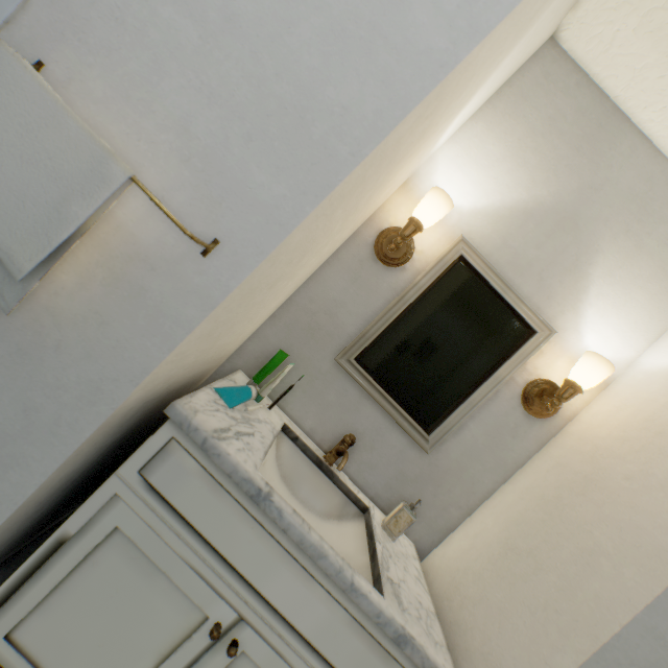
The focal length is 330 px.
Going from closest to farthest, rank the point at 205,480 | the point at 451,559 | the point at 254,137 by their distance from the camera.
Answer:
the point at 254,137
the point at 205,480
the point at 451,559

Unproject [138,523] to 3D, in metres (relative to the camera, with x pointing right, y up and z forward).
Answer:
(-0.45, -0.44, 0.78)

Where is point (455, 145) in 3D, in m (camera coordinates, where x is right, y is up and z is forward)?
(0.44, 0.69, 1.22)

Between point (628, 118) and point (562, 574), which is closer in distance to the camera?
point (562, 574)

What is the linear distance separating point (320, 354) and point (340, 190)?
664mm

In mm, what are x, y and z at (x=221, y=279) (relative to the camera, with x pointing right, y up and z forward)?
(-231, 113, 688)

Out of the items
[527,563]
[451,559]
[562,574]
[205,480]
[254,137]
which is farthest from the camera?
[451,559]

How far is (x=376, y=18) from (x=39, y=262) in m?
0.79

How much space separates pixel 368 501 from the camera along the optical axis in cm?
124

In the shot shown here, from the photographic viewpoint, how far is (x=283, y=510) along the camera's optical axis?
754 millimetres

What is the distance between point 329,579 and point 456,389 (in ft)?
2.49

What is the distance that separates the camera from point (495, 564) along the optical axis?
1030 millimetres

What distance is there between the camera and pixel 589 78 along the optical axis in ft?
3.95

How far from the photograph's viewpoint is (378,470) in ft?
4.15

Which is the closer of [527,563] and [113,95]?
[113,95]

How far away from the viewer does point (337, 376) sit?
125 cm

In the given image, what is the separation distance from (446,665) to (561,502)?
56 cm

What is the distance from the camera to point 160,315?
0.69 metres

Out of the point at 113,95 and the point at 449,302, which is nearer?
the point at 113,95

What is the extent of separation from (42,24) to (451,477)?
1.67 m

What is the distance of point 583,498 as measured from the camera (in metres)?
0.98

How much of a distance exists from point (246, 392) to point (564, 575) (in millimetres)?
980

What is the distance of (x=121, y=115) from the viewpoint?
2.23ft
